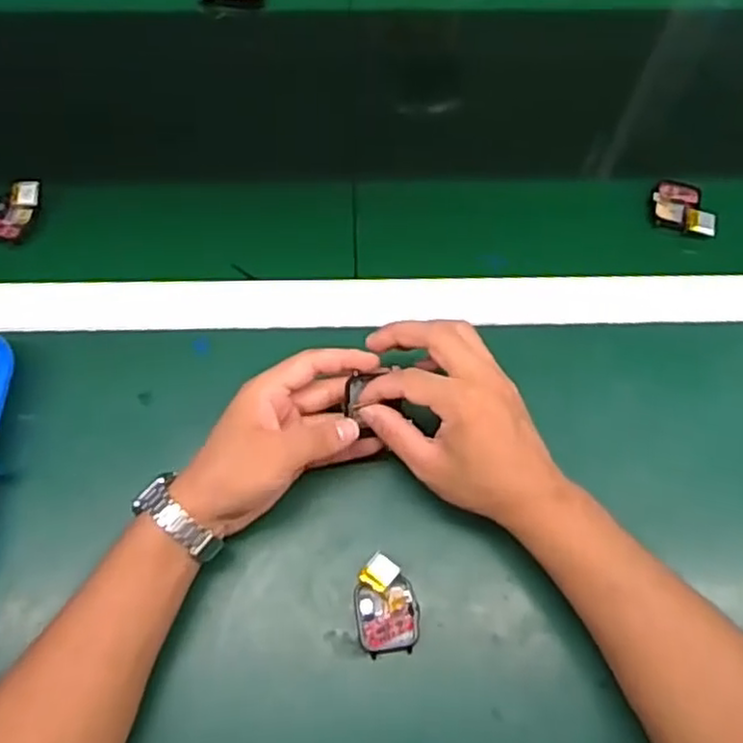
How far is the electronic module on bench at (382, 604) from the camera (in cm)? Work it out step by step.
Edges: (379, 551), (392, 652)
Real size ≈ 6.5 cm
Apparent size = √((392 − 379)² + (652 − 551)²) = 102 px
Focal length ≈ 710 px
Depth = focal length × real size / apparent size = 710 × 6.5 / 102 = 45.2 cm
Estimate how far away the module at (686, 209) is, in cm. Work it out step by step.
Edges: (651, 215), (715, 215)
Real size ≈ 5.3 cm
Apparent size = 715 − 651 = 64 px
Depth = focal length × real size / apparent size = 710 × 5.3 / 64 = 58.8 cm
